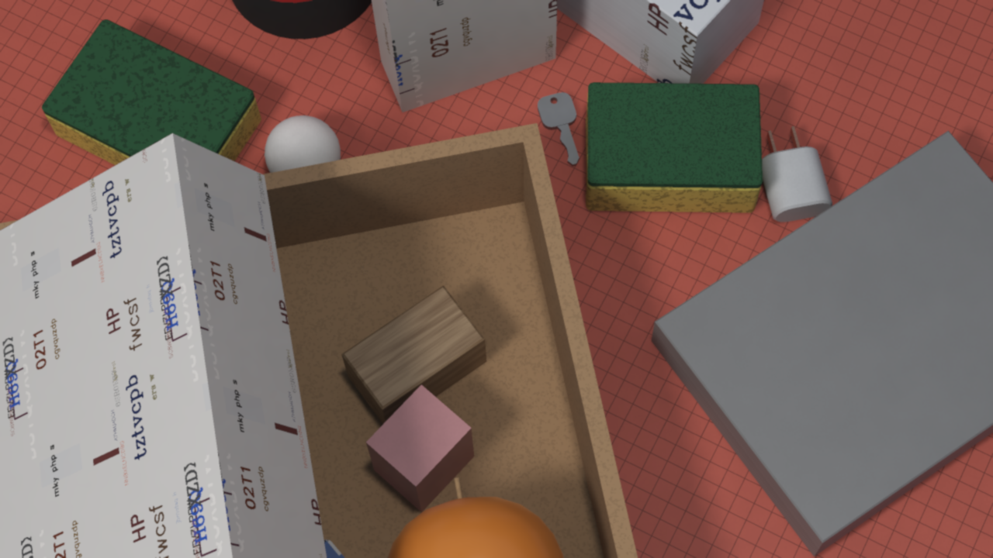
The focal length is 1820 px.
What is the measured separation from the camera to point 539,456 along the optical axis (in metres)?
0.915

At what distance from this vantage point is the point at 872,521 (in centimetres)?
90.3

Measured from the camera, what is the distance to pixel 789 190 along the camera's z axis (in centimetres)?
94.8

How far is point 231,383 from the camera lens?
75.2 cm

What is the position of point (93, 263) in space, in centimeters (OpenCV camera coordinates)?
(-17.6, -0.7, 79.4)

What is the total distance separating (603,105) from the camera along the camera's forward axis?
94.8cm

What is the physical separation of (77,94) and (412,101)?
17.7 cm

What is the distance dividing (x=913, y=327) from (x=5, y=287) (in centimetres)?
43.8

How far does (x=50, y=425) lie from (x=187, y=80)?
0.249 metres

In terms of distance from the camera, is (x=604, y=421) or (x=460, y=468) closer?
(x=604, y=421)

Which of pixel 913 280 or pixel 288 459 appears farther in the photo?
pixel 913 280

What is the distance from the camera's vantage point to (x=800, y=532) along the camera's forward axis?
89.4cm

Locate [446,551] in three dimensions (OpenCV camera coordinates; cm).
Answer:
(-2.2, 11.9, 79.6)

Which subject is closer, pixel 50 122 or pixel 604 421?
pixel 604 421

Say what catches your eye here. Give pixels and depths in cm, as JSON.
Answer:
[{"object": "box", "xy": [852, 344], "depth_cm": 90.5}, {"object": "key", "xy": [560, 120], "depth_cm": 98.4}]

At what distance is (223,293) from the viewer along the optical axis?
77.2 centimetres

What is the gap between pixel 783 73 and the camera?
99.6 centimetres
